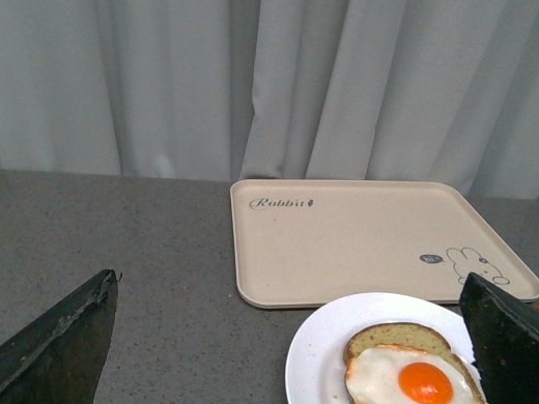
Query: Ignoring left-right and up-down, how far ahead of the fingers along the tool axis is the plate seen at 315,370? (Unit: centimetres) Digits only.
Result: 17.2
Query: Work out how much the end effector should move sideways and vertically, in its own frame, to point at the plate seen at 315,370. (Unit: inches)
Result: right by 2.0 and down by 9.7
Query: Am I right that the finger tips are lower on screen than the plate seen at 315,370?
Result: no
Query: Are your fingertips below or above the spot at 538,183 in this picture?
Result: below
